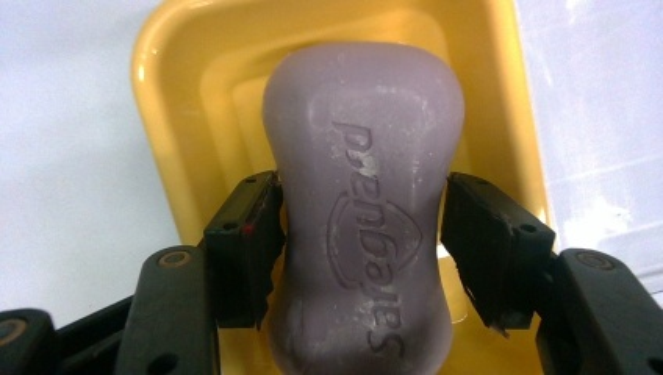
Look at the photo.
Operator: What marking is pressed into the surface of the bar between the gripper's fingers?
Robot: The word "Safeguard" over a shield outline
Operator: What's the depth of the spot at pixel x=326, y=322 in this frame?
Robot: 3 inches
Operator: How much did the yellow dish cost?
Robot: Can't tell from the photo
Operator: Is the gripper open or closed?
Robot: The gripper is partly open, with its fingers on either side of the bar of soap.
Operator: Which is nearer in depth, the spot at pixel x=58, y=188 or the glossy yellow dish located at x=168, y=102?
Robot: the glossy yellow dish located at x=168, y=102
